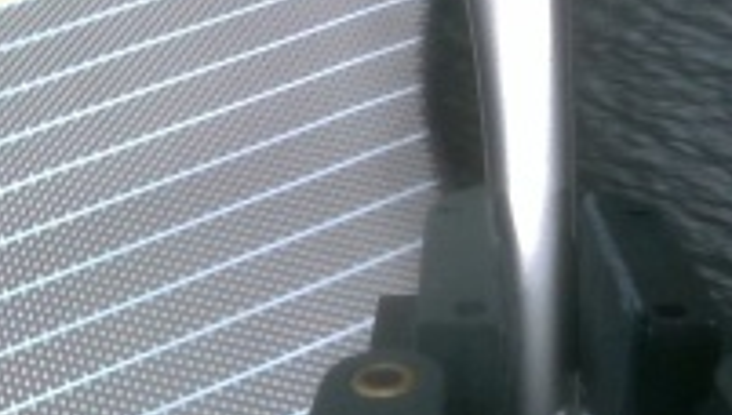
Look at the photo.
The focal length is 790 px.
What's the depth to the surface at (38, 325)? 18.4 cm
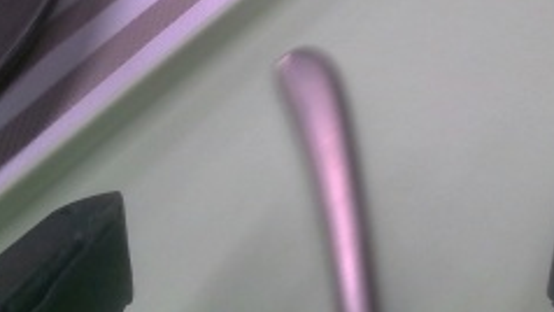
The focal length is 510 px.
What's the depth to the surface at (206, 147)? 15.2 cm
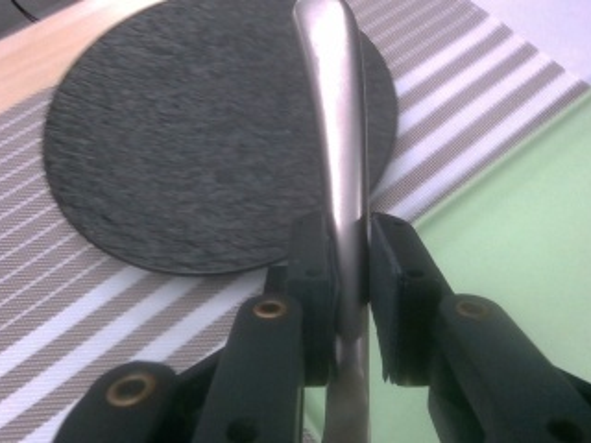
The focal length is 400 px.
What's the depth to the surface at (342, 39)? 9.9 cm
